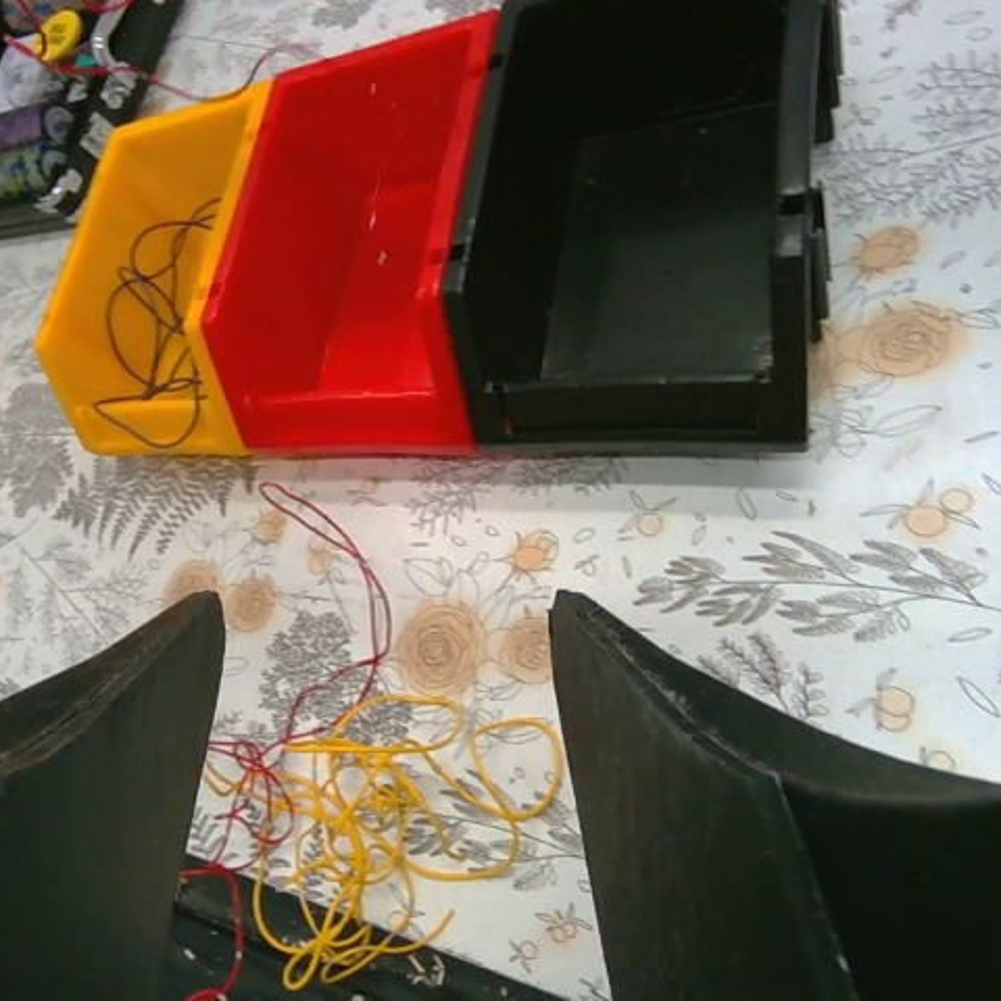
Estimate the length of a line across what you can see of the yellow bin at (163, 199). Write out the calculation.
True size ≈ 18.3 cm
Edges: (137, 451), (161, 114)
Size in the image = √((161 − 137)² + (451 − 114)²) = 338 px
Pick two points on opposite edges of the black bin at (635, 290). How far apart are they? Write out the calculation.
True size ≈ 12.3 cm
Edges: (459, 213), (825, 231)
Size in the image = √((825 − 459)² + (231 − 213)²) = 366 px
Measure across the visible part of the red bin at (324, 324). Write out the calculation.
True size ≈ 18.2 cm
Edges: (335, 451), (355, 53)
Size in the image = √((355 − 335)² + (451 − 53)²) = 399 px
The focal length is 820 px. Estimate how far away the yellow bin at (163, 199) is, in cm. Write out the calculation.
Depth = focal length × true size / size in the image = 820 × 18.3 / 338 = 44.4 cm
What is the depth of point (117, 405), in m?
0.43
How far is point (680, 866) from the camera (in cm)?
8.4
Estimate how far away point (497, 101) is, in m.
0.32
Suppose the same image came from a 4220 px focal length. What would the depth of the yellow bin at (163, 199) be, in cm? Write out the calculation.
Depth = focal length × true size / size in the image = 4220 × 18.3 / 338 = 228.5 cm
